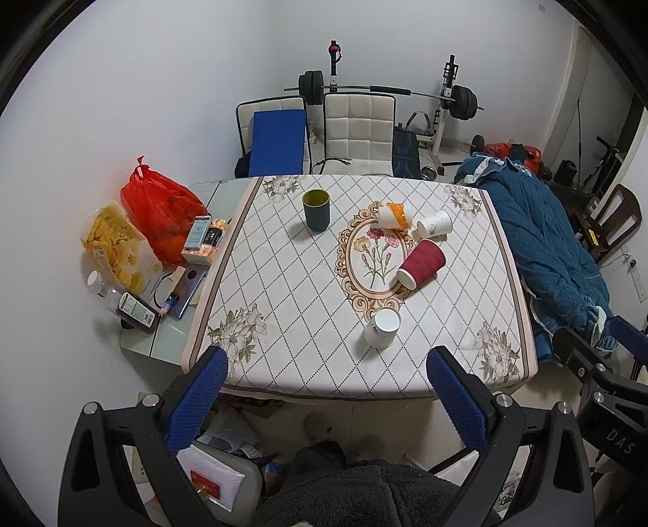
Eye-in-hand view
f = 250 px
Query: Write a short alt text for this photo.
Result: Robot grippers facing a table with scattered cups
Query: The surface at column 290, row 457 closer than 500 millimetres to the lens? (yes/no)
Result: No
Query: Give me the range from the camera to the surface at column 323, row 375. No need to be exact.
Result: Roughly 501 millimetres
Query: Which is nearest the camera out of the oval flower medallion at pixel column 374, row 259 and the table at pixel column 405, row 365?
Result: The table
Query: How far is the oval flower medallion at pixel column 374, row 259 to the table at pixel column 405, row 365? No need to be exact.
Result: Roughly 284 millimetres
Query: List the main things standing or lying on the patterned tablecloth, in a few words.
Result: Dark green cup, maroon cup, white and orange-patterned cups
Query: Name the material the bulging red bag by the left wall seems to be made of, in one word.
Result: Plastic
